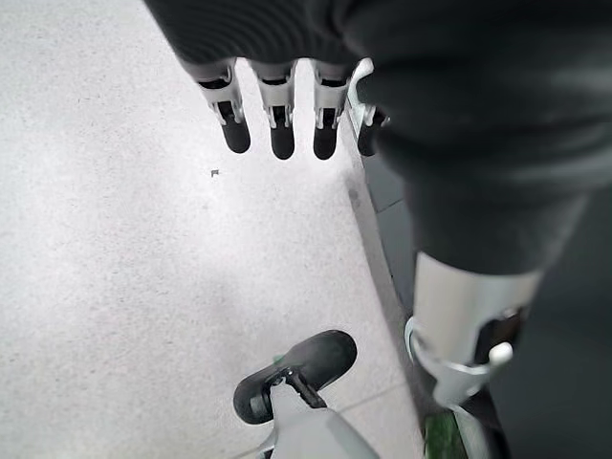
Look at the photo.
The spot at (507, 202) lies at roughly 0.055 metres from the camera.
From the viewpoint of this photo, the spot at (82, 124) is 0.470 metres away.
Straight-line distance, the spot at (84, 247) to the spot at (507, 202): 0.524 metres.
Looking through the camera, the spot at (84, 247) is about 0.433 metres away.
The estimated depth of the spot at (172, 301) from the camera is 0.438 metres.
Relative to the camera, the spot at (143, 257) sits at a depth of 0.445 metres.
